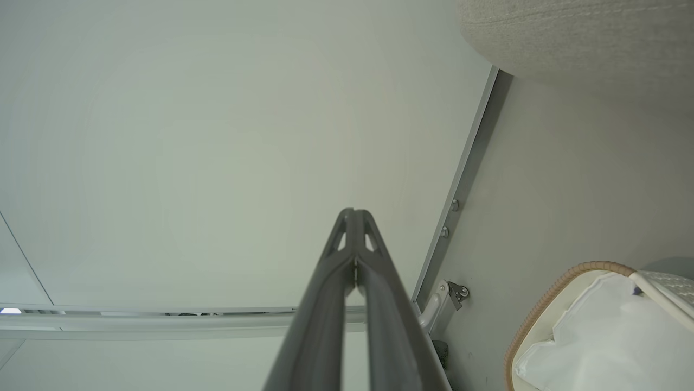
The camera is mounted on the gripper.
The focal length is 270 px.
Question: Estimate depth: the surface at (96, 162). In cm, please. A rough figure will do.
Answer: The camera is 57 centimetres from the surface at (96, 162).

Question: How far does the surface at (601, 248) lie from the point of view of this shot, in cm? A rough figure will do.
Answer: About 42 centimetres from the camera.

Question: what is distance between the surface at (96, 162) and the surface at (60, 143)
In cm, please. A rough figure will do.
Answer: Around 8 centimetres.

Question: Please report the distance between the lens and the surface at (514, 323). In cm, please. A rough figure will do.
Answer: About 59 centimetres from the camera.

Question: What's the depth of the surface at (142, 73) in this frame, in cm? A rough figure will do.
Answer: About 51 centimetres from the camera.

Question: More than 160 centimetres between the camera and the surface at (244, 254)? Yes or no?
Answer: no

